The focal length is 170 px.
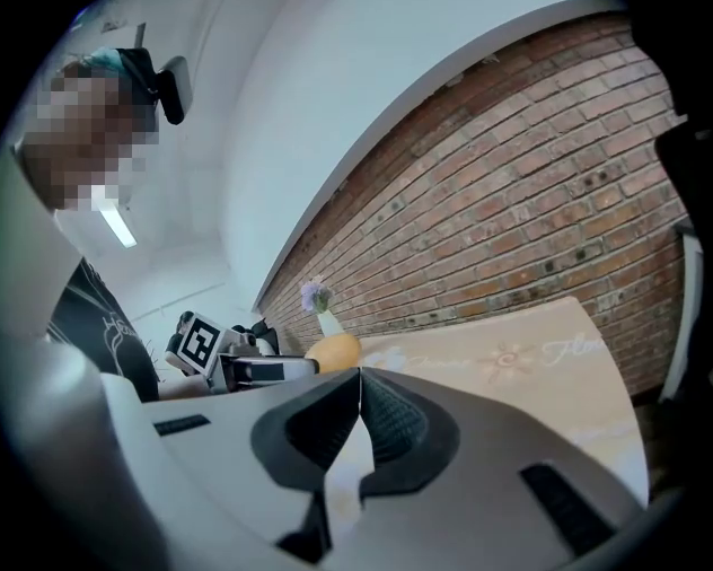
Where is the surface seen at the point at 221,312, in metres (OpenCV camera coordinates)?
(-2.394, 0.471, 2.566)

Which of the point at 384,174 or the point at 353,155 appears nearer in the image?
the point at 353,155

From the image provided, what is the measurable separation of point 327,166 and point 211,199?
264.9cm

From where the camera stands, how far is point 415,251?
2.073 ft

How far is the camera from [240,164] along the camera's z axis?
118.6 centimetres

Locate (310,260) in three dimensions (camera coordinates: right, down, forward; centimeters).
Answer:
(-31.5, -17.5, 114.7)

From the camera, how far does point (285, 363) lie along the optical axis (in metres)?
0.189

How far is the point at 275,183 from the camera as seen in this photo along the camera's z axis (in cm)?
88.3

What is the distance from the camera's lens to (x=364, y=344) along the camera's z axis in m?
0.717

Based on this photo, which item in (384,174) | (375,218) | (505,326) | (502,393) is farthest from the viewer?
(375,218)

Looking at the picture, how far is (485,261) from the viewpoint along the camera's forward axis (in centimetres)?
47.3

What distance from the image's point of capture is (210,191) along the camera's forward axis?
184.2 cm

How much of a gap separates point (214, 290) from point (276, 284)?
6.126 ft

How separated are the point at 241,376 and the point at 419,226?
25.51 inches

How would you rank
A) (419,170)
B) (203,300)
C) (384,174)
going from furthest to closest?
1. (203,300)
2. (384,174)
3. (419,170)

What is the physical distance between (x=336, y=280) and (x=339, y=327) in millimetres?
451

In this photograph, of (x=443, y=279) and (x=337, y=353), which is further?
(x=443, y=279)

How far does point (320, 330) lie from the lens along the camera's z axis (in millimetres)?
1430

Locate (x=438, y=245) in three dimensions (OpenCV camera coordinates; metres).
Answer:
(0.292, -0.143, 0.565)

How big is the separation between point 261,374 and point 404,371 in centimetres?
34.1

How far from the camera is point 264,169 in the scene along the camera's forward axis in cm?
92.8

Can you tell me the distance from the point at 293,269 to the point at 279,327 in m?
1.359

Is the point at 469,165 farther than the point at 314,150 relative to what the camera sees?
No
